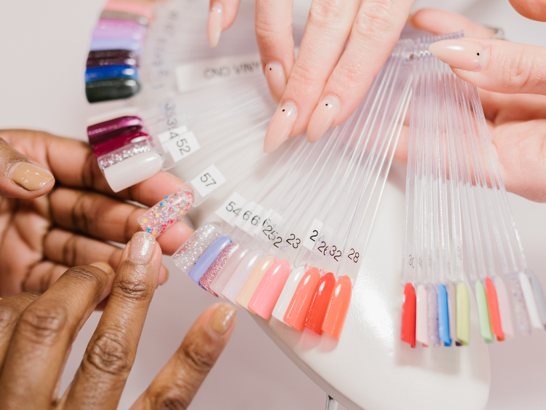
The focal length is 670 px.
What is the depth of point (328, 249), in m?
0.291
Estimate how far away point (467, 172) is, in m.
0.304
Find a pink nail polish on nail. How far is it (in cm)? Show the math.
Pixel: (269, 289)
Edges: (256, 313), (285, 260)
Size in pixels = √((285 - 256)² + (313 - 260)²) = 60 px
True size ≈ 2.5 cm
Distance from the camera = focal length × true size / size in pixels = 670 × 2.5 / 60 = 27.9 cm
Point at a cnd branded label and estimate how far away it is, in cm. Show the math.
Pixel: (217, 71)
Edges: (177, 79), (261, 62)
Size in pixels = √((261 - 177)² + (79 - 62)²) = 86 px
True size ≈ 4.6 cm
Distance from the camera = focal length × true size / size in pixels = 670 × 4.6 / 86 = 35.8 cm
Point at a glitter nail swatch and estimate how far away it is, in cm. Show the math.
Pixel: (166, 213)
Edges: (141, 229), (191, 194)
Size in pixels = √((191 - 141)² + (229 - 194)²) = 61 px
True size ≈ 2.7 cm
Distance from the camera = focal length × true size / size in pixels = 670 × 2.7 / 61 = 29.7 cm
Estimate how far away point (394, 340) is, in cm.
27.7
